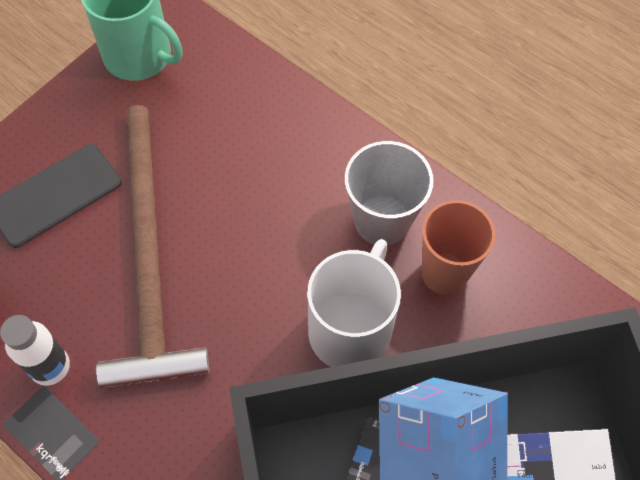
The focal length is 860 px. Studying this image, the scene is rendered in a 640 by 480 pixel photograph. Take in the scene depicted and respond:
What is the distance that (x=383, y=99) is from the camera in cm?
199.1

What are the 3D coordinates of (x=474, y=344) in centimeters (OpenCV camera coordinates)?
(14.0, 9.5, 77.6)

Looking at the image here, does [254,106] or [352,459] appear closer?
[352,459]

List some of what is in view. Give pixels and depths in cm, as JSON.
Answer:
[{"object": "mug", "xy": [352, 306], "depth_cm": 91.5}, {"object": "card", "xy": [51, 433], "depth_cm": 85.7}]

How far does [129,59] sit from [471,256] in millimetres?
460

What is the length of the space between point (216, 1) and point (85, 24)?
0.32 meters

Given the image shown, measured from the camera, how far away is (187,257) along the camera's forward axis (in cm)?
94.3

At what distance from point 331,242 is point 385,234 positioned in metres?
0.07

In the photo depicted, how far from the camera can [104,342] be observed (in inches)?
35.43

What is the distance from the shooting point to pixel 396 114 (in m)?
1.97

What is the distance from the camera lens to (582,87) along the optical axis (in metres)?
2.01

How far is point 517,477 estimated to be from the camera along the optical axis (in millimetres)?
712

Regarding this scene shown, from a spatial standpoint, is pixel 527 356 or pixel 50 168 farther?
pixel 50 168

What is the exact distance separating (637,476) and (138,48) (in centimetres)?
70.7

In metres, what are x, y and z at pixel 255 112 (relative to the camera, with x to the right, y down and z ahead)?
(-0.077, -0.153, 1.027)

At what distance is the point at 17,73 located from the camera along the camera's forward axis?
2.02 metres

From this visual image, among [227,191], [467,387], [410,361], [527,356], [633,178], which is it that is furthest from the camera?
[633,178]

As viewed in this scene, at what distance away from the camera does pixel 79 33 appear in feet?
6.79
